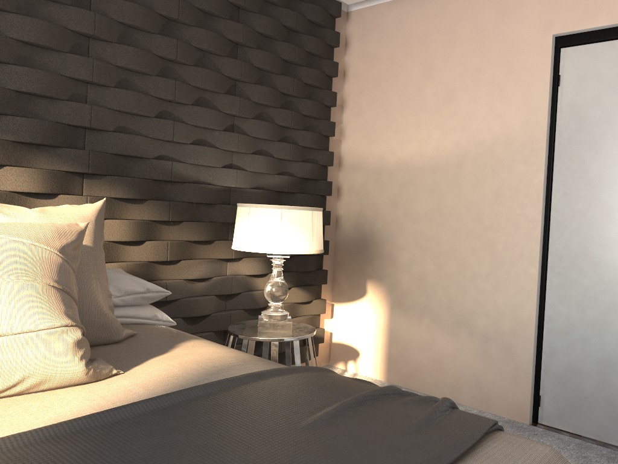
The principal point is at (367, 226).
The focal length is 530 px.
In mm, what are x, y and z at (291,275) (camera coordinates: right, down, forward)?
(-476, 305, 3343)

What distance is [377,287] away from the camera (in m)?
3.53

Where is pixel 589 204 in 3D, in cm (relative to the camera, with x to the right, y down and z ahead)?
(115, -11, 274)

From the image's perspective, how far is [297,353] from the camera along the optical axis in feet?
8.45

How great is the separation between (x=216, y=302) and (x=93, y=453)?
2.02m

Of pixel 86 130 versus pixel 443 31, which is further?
pixel 443 31

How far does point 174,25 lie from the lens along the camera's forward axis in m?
2.65

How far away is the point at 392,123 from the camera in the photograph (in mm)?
3472

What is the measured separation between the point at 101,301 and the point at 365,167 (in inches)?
86.5

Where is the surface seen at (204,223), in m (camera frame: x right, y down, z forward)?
(-0.86, -0.02, 2.80)

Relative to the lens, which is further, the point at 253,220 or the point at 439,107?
the point at 439,107

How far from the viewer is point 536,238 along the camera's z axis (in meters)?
2.86

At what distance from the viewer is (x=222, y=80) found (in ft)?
9.37

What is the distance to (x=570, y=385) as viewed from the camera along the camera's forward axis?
2.79m

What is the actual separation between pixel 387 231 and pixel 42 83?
206cm

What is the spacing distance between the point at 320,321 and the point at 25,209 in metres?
2.29

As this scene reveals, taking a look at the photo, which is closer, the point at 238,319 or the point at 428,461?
the point at 428,461

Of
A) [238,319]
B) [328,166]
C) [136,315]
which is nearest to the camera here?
[136,315]

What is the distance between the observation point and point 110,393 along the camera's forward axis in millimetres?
1277

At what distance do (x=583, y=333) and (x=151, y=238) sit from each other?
2.24 metres

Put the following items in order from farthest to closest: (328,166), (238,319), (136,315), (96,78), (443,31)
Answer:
(328,166)
(443,31)
(238,319)
(96,78)
(136,315)

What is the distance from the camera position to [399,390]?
4.71 feet

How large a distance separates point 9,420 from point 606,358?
2.52 m
